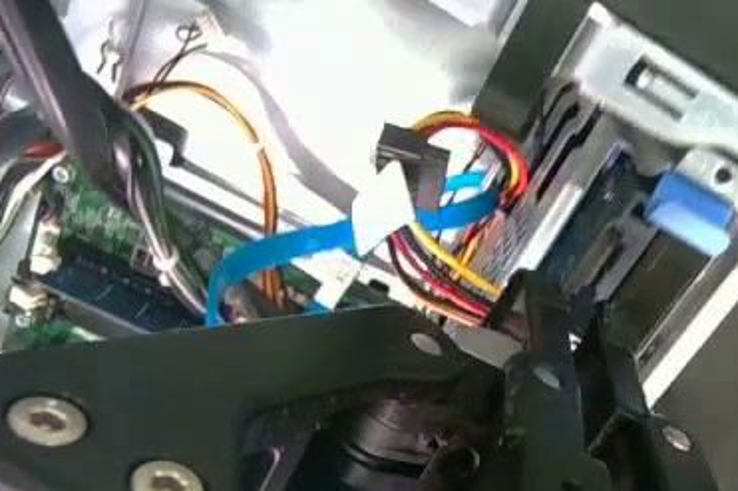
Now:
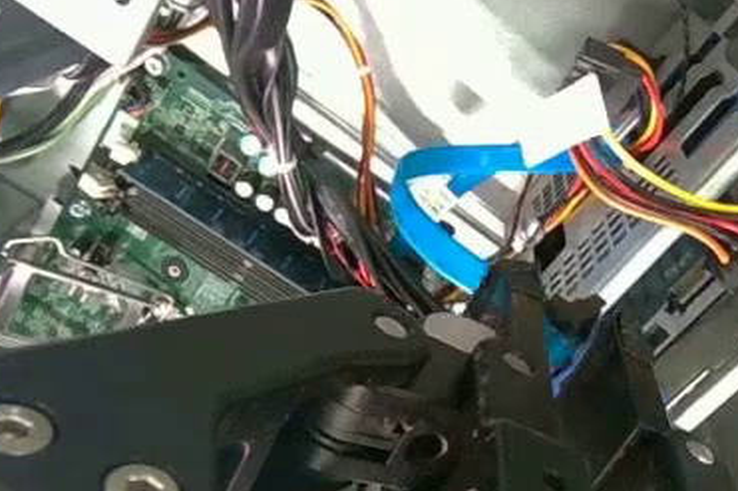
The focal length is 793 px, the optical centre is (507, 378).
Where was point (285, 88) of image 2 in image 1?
[147, 185]
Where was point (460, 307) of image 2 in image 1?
hidden
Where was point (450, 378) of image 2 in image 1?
moved
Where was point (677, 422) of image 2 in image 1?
hidden
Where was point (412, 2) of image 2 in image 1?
[300, 70]
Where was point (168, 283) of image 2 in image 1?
hidden
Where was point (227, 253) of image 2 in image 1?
hidden
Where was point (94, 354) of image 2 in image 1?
on the gripper
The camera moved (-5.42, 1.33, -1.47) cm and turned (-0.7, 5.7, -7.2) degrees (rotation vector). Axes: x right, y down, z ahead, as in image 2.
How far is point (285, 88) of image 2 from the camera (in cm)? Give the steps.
In image 1: (147, 185)
Lens distortion: small
With the camera's turn undone = (147, 185) rotated by (0.7, -5.7, 7.2) degrees = (76, 113)
Shift in x = 76 - 285 = -209 px
Pixels from centre = 76 - 507 = -431 px
Depth = (focal length * move right - pixels from centre * move ahead) / shift = (793 * (-5.42) - (-431) * (-1.47)) / (-209) = (-4298.06 - 633.57) / (-209) = -4931.63 / (-209) = 23.6 cm
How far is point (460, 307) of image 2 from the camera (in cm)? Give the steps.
In image 1: hidden, so can't triangulate
Depth ≈ 28.5 cm
